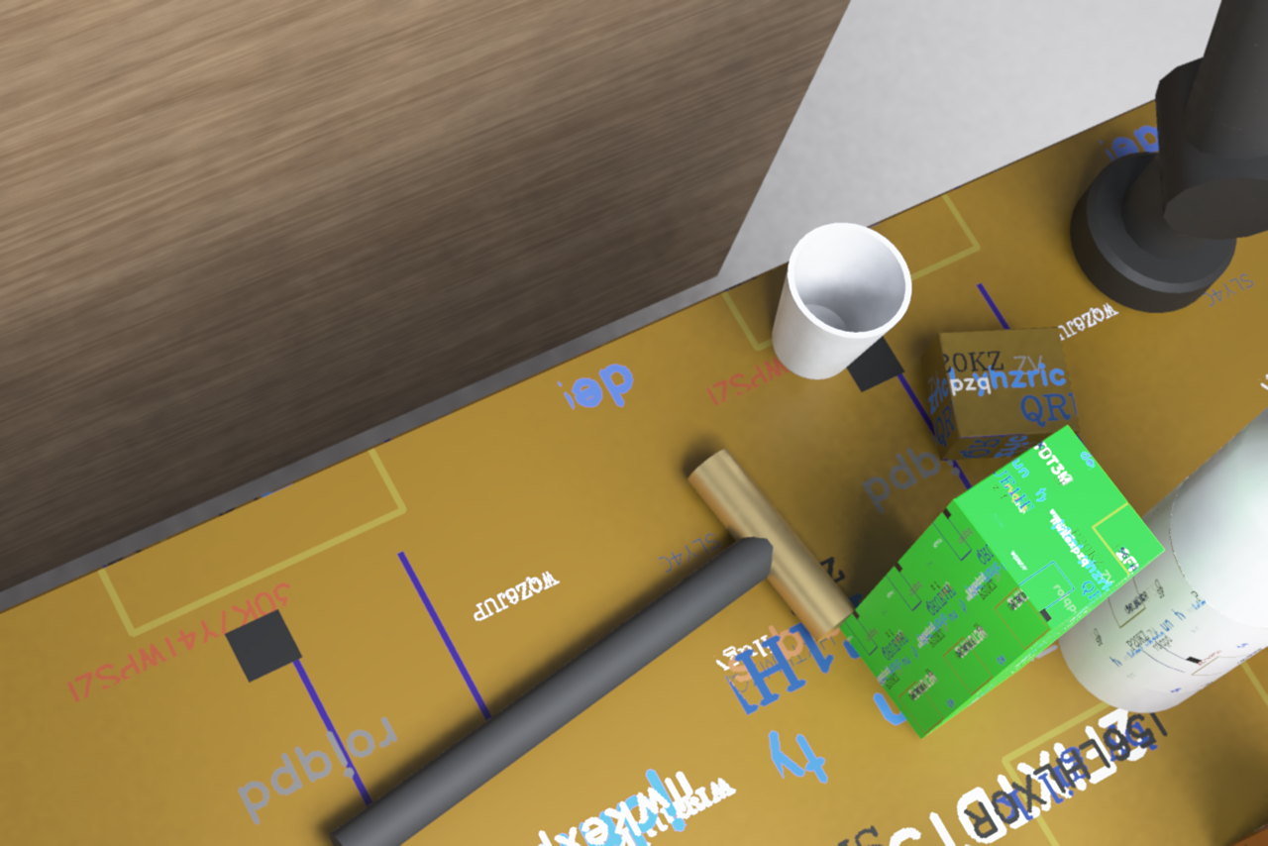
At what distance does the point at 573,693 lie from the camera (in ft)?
3.65

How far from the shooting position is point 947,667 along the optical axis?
3.586ft

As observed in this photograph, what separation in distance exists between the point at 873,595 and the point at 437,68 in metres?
0.55

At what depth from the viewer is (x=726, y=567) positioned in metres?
1.15

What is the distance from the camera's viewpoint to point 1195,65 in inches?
46.73

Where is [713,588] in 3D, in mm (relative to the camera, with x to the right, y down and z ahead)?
(41, 86, 1148)

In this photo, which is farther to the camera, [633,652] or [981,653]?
[633,652]

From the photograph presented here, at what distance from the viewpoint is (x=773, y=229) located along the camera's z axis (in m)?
2.23

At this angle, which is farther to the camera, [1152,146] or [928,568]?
[1152,146]

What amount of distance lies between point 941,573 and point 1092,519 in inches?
3.10

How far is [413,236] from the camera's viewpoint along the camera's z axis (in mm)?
1719

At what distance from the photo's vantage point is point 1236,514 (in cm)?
99.6

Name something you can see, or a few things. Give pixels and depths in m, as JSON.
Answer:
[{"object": "hammer", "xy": [619, 654], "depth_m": 1.126}]

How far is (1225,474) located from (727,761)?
0.979ft

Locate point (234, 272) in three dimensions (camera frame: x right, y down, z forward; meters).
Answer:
(-0.289, -0.109, 1.610)

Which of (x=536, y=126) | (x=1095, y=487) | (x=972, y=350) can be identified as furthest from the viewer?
(x=536, y=126)

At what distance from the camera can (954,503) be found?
1002 mm

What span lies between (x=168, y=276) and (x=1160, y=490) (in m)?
0.71
